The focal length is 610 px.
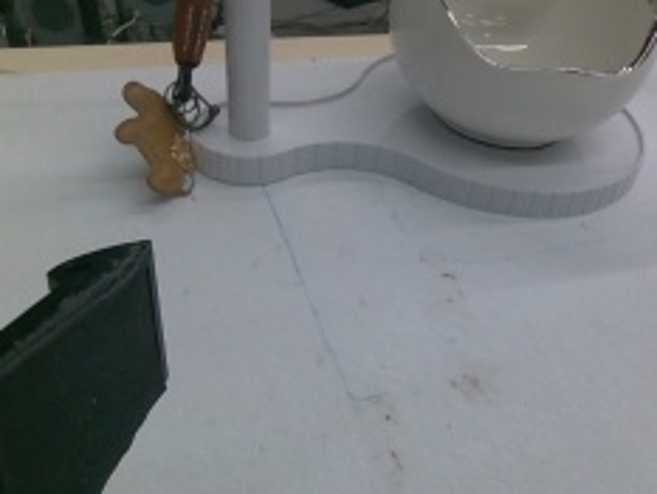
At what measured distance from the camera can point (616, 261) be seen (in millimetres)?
274

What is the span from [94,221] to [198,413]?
11.0 centimetres

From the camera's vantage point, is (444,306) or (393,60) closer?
(444,306)

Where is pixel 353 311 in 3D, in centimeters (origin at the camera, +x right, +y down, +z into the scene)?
(1.0, 2.5, 24.1)

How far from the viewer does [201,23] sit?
0.267 m

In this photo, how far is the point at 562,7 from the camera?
34.2 cm

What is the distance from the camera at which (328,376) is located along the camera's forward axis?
0.217m

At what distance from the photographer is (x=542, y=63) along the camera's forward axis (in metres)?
0.335

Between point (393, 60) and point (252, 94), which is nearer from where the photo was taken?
point (252, 94)

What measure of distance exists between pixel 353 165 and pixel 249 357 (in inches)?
5.03

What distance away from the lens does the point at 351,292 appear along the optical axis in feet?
0.818

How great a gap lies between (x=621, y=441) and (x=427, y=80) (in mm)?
183

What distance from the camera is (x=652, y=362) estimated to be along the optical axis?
0.229 metres

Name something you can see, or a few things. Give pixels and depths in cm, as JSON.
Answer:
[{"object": "white eggshell-shaped bowl", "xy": [525, 23], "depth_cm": 35.1}]

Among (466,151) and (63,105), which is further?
(63,105)

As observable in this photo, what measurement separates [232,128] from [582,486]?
0.715 feet

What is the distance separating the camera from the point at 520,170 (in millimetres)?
301

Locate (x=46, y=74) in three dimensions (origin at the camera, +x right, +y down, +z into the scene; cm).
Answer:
(-16.1, -9.9, 36.6)
